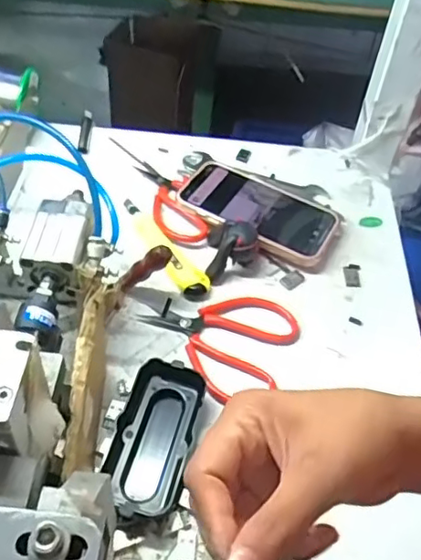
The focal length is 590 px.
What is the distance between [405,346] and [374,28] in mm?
357

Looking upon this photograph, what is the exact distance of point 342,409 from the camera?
0.882 ft

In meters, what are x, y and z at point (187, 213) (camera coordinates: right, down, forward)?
(-0.022, -0.064, 0.558)

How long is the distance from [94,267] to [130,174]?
22.3 cm

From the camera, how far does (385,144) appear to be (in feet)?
1.974

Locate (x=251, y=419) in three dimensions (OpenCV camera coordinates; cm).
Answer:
(1.8, 6.2, 26.7)

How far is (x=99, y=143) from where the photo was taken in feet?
2.086

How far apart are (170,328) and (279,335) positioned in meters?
0.090

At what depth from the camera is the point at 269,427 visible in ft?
0.866

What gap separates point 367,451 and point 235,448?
0.184 ft

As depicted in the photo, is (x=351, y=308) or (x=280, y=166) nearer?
(x=351, y=308)

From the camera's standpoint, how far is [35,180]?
57.9cm

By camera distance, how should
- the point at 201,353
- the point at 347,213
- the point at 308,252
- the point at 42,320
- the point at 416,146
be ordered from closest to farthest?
the point at 42,320
the point at 201,353
the point at 308,252
the point at 347,213
the point at 416,146

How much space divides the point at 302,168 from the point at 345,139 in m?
0.378

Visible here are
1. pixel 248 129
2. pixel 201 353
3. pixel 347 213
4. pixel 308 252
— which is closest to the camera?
pixel 201 353

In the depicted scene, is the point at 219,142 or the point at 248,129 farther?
the point at 248,129

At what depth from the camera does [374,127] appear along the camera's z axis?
1.922 feet

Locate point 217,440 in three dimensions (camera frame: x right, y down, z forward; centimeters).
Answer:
(0.3, 7.0, 26.3)

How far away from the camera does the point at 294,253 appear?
53.0cm

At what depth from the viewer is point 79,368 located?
352 millimetres

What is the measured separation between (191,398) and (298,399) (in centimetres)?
17.9

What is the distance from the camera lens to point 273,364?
473 mm

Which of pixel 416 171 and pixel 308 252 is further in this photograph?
pixel 416 171
